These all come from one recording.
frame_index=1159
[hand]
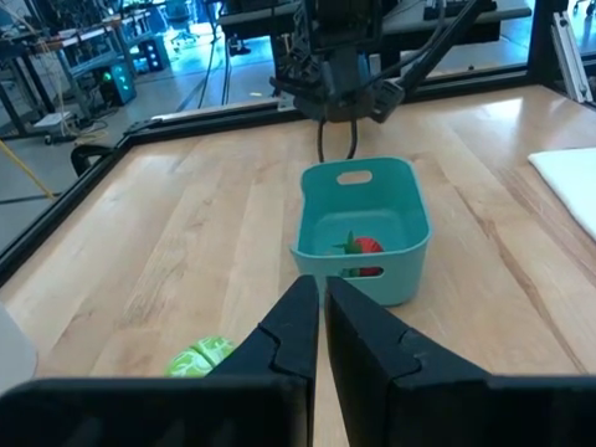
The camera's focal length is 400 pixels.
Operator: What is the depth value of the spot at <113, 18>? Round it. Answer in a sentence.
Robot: The spot at <113, 18> has a depth from the camera of 418 centimetres.
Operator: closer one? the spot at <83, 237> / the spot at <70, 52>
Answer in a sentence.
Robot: Checking the spot at <83, 237> against the spot at <70, 52>, the one with less depth is the spot at <83, 237>.
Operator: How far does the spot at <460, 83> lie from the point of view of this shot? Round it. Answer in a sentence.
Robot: Relative to the camera, the spot at <460, 83> sits at a depth of 70 centimetres.
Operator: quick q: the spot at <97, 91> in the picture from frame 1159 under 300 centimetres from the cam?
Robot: nope
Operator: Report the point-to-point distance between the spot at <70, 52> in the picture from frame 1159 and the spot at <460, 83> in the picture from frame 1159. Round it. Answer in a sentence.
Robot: As the crow flies, the spot at <70, 52> in the picture from frame 1159 to the spot at <460, 83> in the picture from frame 1159 is 451 centimetres.
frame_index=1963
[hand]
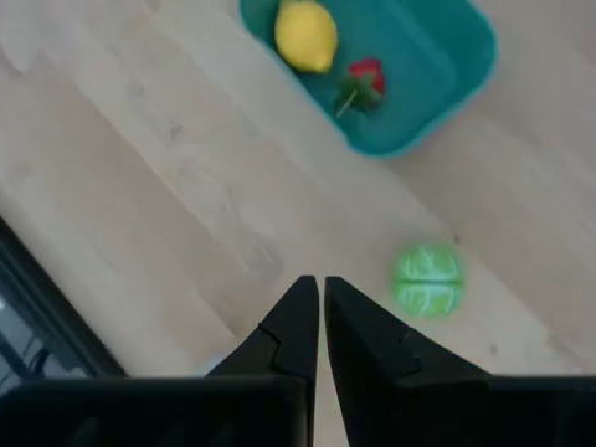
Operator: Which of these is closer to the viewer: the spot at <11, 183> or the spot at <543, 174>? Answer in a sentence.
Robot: Looking at the spot at <11, 183> and the spot at <543, 174>, the camera sits closer to the spot at <543, 174>.
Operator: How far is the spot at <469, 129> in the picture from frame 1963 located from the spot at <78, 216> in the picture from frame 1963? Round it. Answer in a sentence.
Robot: Between the spot at <469, 129> in the picture from frame 1963 and the spot at <78, 216> in the picture from frame 1963, the distance is 35 centimetres.
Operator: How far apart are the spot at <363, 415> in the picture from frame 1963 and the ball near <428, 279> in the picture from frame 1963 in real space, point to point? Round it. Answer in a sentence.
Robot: The distance of the spot at <363, 415> in the picture from frame 1963 from the ball near <428, 279> in the picture from frame 1963 is about 20 centimetres.
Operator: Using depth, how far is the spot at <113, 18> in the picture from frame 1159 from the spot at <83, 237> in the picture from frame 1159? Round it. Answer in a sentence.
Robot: In the real scene, the spot at <113, 18> in the picture from frame 1159 and the spot at <83, 237> in the picture from frame 1159 are separated by 463 centimetres, point to point.
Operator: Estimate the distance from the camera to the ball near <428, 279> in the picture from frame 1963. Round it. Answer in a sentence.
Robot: The depth of the ball near <428, 279> in the picture from frame 1963 is 26 centimetres.
